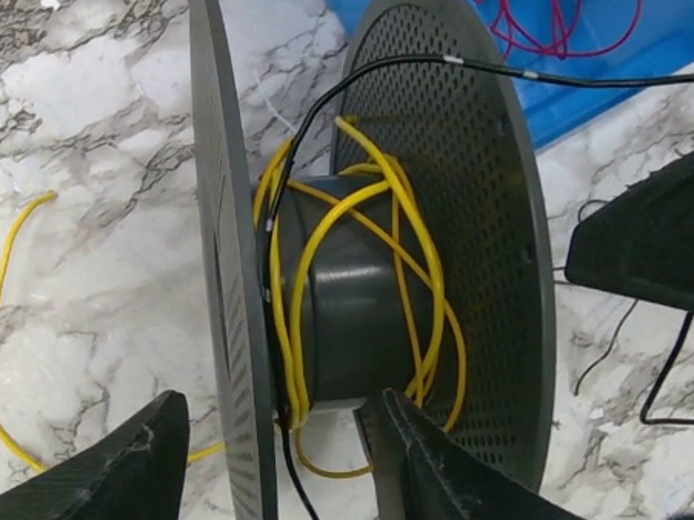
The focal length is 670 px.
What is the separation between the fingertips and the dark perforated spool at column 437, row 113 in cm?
The dark perforated spool at column 437, row 113 sits 8.9 cm from the gripper's fingertips.

